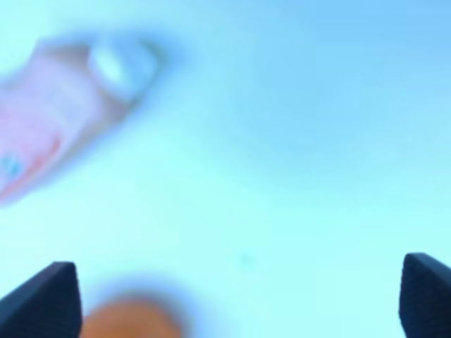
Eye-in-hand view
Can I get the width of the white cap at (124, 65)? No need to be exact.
3 cm.
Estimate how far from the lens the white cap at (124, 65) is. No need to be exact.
22 cm.
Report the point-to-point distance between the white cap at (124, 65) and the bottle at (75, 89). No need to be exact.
3 cm.
